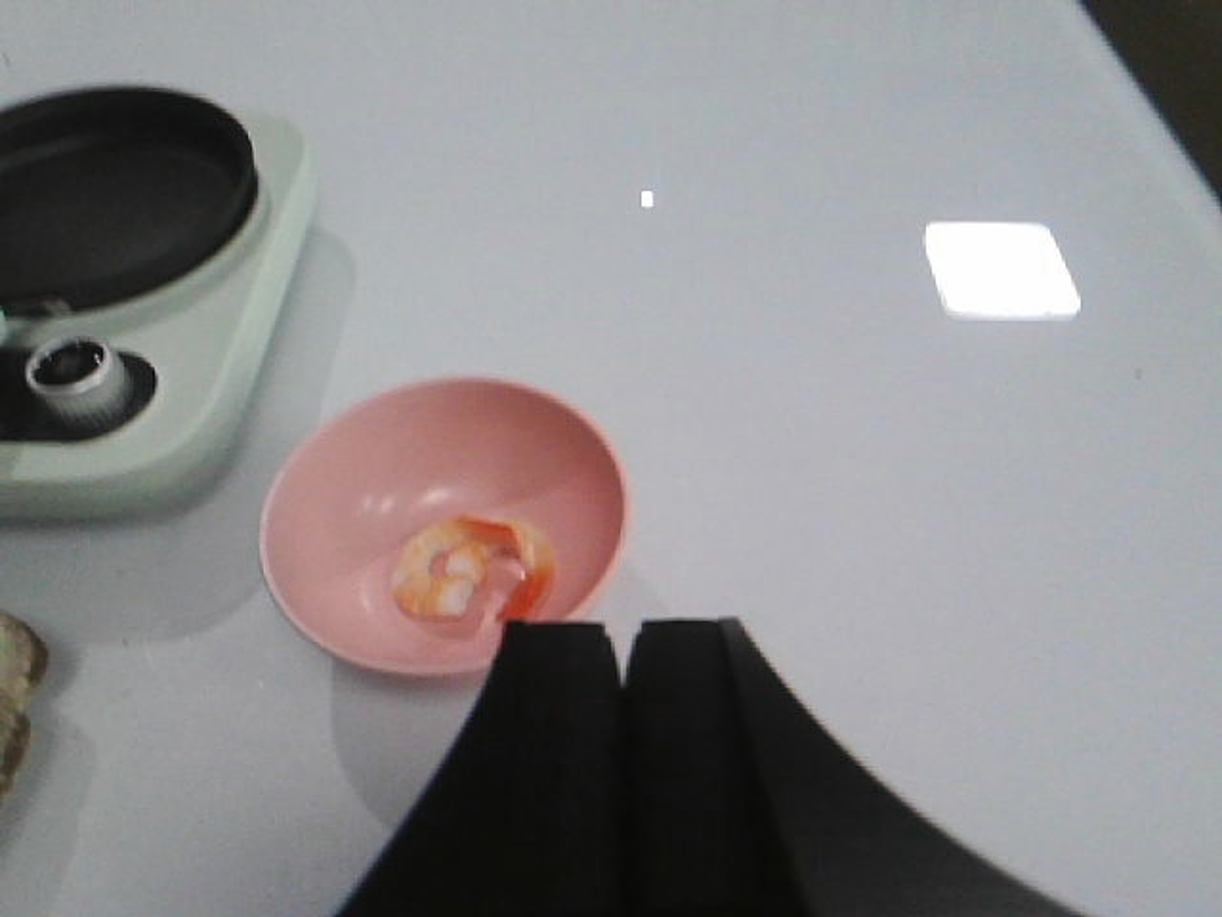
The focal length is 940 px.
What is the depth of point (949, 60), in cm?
66.5
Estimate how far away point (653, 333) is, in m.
0.49
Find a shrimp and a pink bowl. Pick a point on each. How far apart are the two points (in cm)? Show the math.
Shrimp: at (443, 577), depth: about 37.5 cm
Pink bowl: at (422, 453), depth: about 39.6 cm
Offset in the image plane: about 5.1 cm
Depth offset = 39.6 - 37.5 = 2.1 cm
Total distance = sqrt(offset in the image plane^2 + depth offset^2) = sqrt(5.1^2 + 2.1^2) = 5.5 cm
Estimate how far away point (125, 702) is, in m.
0.36
